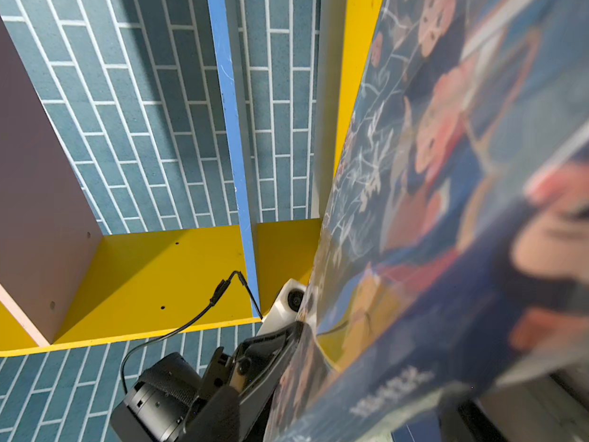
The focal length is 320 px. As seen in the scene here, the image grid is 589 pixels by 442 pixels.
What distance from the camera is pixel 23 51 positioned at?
0.572m

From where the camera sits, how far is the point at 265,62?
610 mm

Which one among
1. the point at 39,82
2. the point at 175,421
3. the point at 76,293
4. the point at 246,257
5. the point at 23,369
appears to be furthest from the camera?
the point at 23,369

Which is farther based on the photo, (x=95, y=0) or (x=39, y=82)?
(x=39, y=82)

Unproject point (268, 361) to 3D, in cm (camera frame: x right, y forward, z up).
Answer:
(-1.7, 24.5, -9.8)

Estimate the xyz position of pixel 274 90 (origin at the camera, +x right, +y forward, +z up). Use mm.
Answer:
(-34, 646, 244)

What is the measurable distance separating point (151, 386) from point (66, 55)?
21.89 inches

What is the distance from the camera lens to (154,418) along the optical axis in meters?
0.267

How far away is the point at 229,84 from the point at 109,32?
42.1cm

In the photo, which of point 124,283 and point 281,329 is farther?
point 124,283

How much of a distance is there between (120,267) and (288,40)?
0.464 metres

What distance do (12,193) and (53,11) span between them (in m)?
0.304

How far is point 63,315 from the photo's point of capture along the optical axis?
1.588 feet

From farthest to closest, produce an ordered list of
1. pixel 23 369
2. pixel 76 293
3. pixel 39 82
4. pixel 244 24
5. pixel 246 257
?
pixel 23 369 > pixel 39 82 > pixel 244 24 > pixel 76 293 > pixel 246 257

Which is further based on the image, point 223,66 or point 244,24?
point 244,24

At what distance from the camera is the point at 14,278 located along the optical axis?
0.406 meters

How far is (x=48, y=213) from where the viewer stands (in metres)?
0.472

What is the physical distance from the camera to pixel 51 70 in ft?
1.955

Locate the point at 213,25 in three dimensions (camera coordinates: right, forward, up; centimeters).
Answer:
(-5.9, 24.9, 13.8)

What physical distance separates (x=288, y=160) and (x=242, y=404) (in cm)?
60.0

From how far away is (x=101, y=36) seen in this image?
56.6 cm

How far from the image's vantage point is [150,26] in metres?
0.560

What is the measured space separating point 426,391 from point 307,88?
25.79 inches
